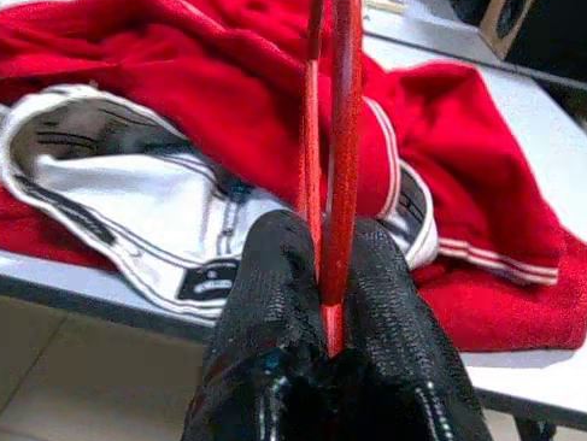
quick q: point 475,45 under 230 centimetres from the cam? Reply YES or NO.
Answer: YES
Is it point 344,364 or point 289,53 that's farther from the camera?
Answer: point 289,53
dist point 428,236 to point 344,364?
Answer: 21.3 centimetres
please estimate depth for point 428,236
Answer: 26.4 centimetres
